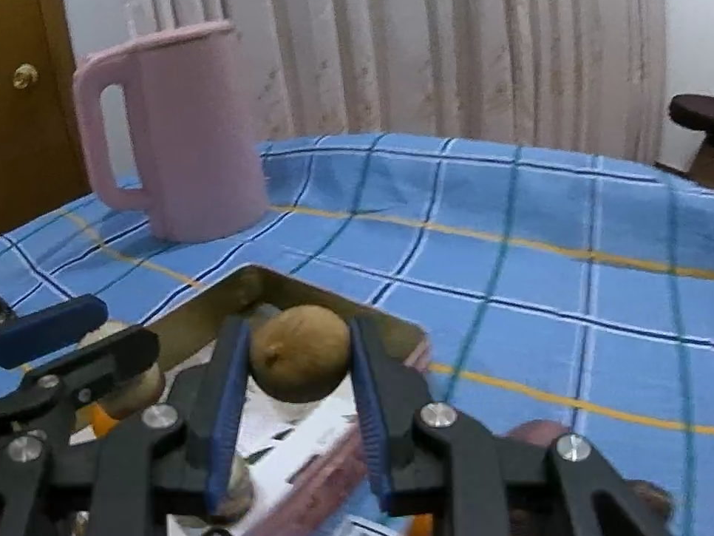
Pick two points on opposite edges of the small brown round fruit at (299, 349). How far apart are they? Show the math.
True size ≈ 2.5 cm
Opposite edges: (299, 306), (299, 403)
Apparent size = 403 - 306 = 97 px
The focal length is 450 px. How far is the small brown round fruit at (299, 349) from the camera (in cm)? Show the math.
Distance from the camera = focal length * true size / apparent size = 450 * 2.5 / 97 = 11.6 cm
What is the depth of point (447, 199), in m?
0.411
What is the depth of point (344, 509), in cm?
18.3
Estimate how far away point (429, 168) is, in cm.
43.2
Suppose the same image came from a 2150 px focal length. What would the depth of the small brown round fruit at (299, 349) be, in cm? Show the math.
Distance from the camera = focal length * true size / apparent size = 2150 * 2.5 / 97 = 55.4 cm
